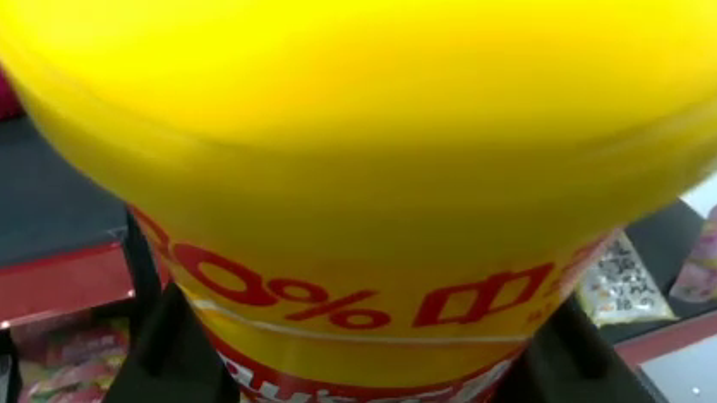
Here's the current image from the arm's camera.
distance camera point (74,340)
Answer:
72.4 cm
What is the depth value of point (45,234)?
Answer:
35.3 cm
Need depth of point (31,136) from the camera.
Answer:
43.8 cm
